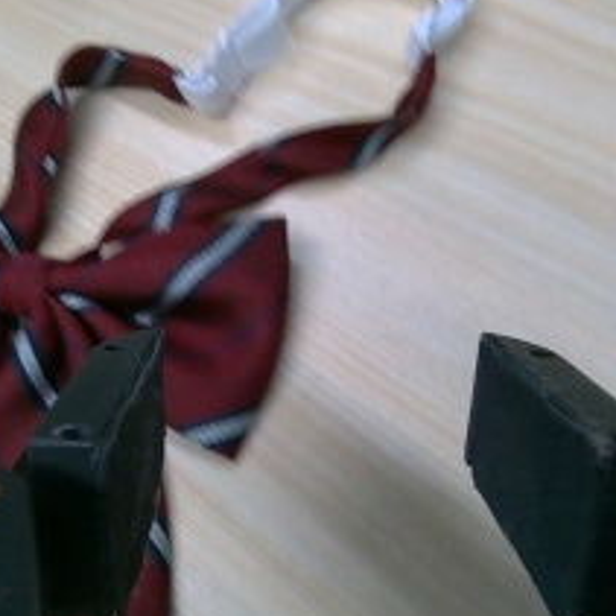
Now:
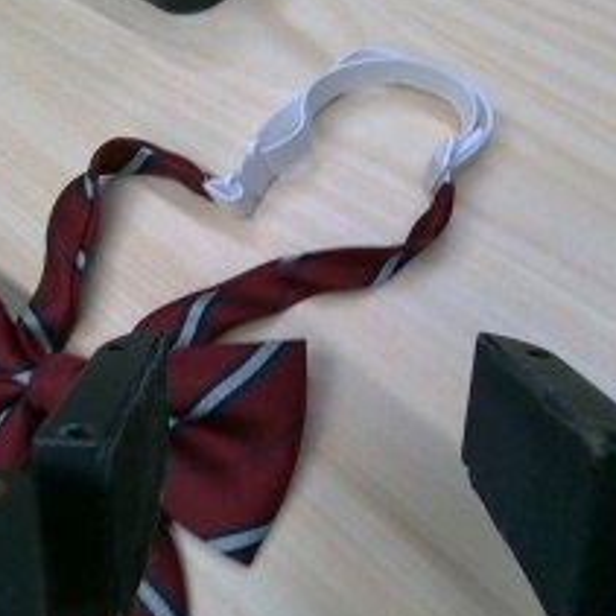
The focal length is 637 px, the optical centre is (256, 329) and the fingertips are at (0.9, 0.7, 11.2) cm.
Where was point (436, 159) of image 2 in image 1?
[415, 35]
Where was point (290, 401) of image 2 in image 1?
[271, 277]
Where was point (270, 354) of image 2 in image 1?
[249, 233]
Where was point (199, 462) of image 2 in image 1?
[176, 352]
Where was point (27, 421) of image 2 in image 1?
out of view
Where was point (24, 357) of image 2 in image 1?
out of view
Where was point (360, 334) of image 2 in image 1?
[345, 216]
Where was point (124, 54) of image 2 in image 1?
out of view
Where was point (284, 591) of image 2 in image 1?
[275, 486]
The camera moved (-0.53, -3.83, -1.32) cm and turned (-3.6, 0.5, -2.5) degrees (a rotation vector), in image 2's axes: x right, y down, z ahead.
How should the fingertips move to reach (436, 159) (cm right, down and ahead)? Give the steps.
Same point in image 1: (415, 35)
Lens distortion: small
With the camera's turn undone = (415, 35) rotated by (3.6, -0.5, 2.5) degrees = (428, -7)
Parallax in y = -7 − 159 = -166 px
Pixels from centre = -7 − 329 = -336 px
Depth = (focal length × move down − pixels from centre × move ahead) / parallax = (637 × (-3.83) − (-336) × (-1.32)) / (-166) = (-2439.71 − 443.52) / (-166) = -2883.23 / (-166) = 17.4 cm
Right of the camera = (x − centre x) × depth / focal length = (436 − 256) × 17.4 / 637 = 4.9 cm
Down from the camera = (y − centre y) × depth / focal length = (159 − 329) × 17.4 / 637 = -4.6 cm
Offset = (right, down, depth) − fingertips = (4.9, -4.6, 17.4) − (0.9, 0.7, 11.2) = (4.0, -5.3, 6.2) cm
Is that point where the fingertips would close? no
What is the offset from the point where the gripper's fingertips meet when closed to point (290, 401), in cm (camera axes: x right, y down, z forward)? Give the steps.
Same point in image 1: (271, 277)
Lens distortion: small
With the camera's turn undone = (271, 277) rotated by (3.6, -0.5, 2.5) degrees = (269, 237)
Parallax in y = 237 − 401 = -164 px
Pixels from centre = 237 − 329 = -92 px
Depth = (focal length × move down − pixels from centre × move ahead) / parallax = (637 × (-3.83) − (-92) × (-1.32)) / (-164) = (-2439.71 − 121.44) / (-164) = -2561.15 / (-164) = 15.6 cm
Right of the camera = (x − centre x) × depth / focal length = (290 − 256) × 15.6 / 637 = 0.8 cm
Down from the camera = (y − centre y) × depth / focal length = (401 − 329) × 15.6 / 637 = 1.8 cm
Offset = (right, down, depth) − fingertips = (0.8, 1.8, 15.6) − (0.9, 0.7, 11.2) = (-0.1, 1.1, 4.4) cm
Is that point where the fingertips would close? no
